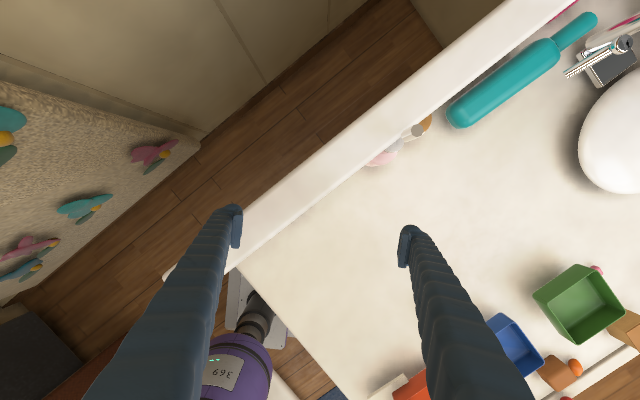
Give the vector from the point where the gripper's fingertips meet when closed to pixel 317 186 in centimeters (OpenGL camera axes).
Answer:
(-0.5, 6.4, -10.7)

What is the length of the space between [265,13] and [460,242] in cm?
103.8

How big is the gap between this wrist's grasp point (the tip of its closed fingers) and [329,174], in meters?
0.135

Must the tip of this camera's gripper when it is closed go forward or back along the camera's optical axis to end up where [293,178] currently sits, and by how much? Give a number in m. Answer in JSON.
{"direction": "forward", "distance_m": 0.106}

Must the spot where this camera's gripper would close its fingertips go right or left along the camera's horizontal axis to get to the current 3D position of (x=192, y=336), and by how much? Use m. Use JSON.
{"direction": "left", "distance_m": 0.041}

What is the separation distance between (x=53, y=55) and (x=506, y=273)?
1.254 meters

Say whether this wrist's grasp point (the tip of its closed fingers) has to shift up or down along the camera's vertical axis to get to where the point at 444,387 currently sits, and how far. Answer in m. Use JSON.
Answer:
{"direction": "down", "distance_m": 0.020}

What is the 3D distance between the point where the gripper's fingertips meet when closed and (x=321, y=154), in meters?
0.155

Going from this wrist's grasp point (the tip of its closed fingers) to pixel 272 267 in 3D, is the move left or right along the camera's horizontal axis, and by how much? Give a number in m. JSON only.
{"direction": "left", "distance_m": 0.130}

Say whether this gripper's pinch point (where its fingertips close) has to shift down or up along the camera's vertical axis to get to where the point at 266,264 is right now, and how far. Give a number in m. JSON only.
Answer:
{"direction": "down", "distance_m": 0.134}

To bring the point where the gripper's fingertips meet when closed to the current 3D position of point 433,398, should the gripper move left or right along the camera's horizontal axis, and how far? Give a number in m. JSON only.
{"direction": "right", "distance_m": 0.042}

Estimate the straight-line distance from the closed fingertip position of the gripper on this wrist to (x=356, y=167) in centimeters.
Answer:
15.4

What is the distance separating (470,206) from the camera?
0.631 metres

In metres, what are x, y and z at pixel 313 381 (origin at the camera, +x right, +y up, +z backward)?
(-0.046, -1.278, -1.688)

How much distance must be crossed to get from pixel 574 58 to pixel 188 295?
0.929 m

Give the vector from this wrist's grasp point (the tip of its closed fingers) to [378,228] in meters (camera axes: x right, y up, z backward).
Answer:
(0.155, -0.035, -0.338)

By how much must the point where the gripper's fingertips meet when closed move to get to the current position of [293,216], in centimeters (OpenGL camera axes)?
(-4.7, 1.2, -11.3)

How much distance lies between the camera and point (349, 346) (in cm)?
67.3

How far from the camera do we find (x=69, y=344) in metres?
1.665

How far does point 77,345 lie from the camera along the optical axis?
1666 millimetres
